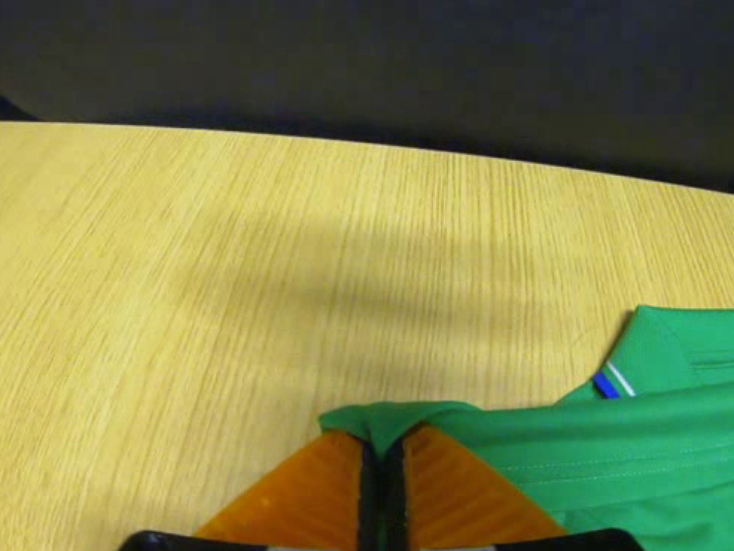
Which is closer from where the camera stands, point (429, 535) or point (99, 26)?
point (429, 535)

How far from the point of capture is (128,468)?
0.485ft

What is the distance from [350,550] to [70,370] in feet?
0.492

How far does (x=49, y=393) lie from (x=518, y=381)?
0.189 m

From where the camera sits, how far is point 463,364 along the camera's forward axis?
173mm

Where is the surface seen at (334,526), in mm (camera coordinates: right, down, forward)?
(-8, 62, 91)

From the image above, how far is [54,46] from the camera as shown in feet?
0.691

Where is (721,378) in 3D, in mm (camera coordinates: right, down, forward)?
(154, 57, 163)

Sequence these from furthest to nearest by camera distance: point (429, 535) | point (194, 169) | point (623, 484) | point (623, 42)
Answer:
1. point (194, 169)
2. point (623, 42)
3. point (623, 484)
4. point (429, 535)

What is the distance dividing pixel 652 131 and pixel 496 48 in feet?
0.341

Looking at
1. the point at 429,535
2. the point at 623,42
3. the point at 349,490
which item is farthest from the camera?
the point at 623,42

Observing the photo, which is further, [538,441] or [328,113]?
[328,113]

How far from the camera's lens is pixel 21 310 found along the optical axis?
184 millimetres

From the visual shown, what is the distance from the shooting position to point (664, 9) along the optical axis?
15.0 centimetres

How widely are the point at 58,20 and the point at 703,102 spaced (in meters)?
0.364

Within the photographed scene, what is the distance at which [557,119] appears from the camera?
0.715 ft

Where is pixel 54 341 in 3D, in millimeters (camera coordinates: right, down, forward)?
(-138, 37, 176)

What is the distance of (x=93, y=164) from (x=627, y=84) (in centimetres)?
29.9

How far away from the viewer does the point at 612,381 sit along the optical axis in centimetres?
16.5

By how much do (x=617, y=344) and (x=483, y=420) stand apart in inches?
2.75

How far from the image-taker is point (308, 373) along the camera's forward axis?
172mm

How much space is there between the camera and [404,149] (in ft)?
0.795

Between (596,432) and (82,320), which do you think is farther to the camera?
(82,320)
